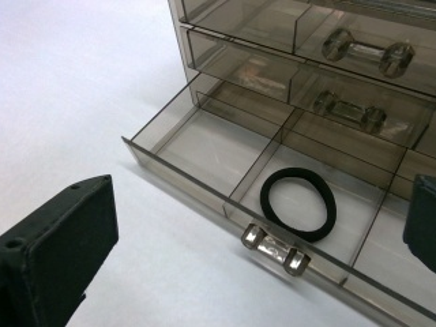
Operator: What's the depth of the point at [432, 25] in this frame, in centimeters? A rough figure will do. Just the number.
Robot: 11
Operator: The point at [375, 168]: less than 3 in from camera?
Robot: no
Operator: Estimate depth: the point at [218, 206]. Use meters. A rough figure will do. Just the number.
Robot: 0.17
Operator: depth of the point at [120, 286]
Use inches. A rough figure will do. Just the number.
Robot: 6
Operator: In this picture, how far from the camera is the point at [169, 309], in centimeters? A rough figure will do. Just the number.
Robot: 15
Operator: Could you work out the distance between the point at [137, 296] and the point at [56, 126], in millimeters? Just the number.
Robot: 163
